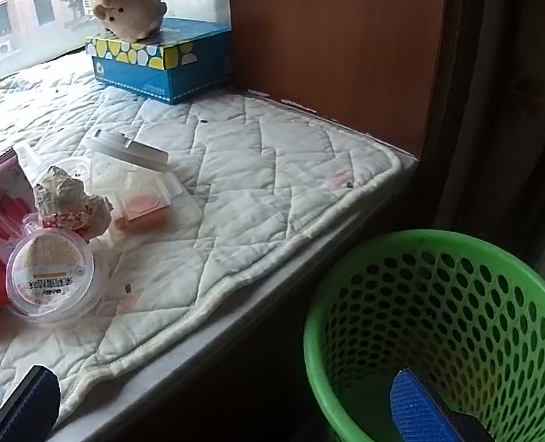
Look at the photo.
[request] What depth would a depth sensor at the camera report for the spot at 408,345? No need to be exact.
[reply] 0.50 meters
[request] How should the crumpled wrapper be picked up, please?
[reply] Gently, with a light pinch
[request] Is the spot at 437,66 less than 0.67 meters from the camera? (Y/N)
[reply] Y
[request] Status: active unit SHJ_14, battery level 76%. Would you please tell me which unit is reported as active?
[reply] The active unit is SHJ_14.
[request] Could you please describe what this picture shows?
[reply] A quilted white mat on a ledge by a window holds clear plastic containers, crumpled packaging, a blue box and a teddy bear, with an empty green perforated basket beside it and two gripper fingertips at the bottom edge.
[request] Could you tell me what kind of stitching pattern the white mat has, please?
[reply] A quilted diamond pattern
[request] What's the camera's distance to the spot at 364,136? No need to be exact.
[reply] 0.48 meters
